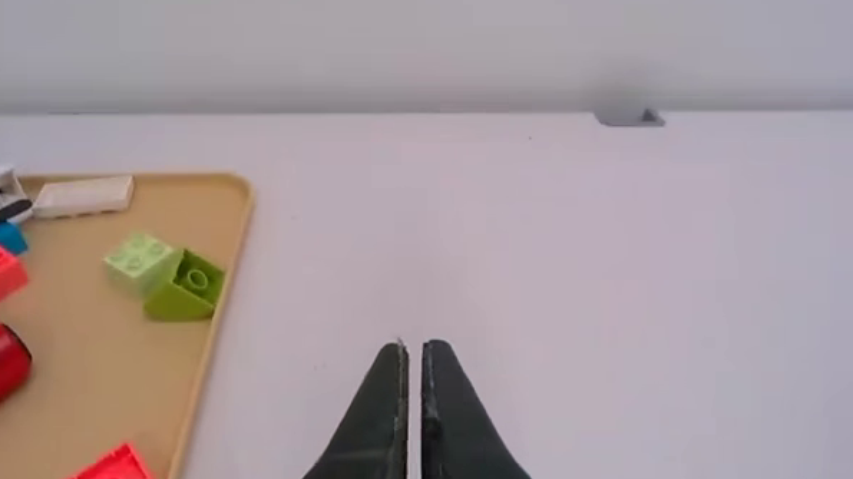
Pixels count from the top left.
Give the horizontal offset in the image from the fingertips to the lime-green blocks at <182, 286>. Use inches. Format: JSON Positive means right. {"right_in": -5.2}
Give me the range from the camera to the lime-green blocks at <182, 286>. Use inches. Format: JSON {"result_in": 13.0}
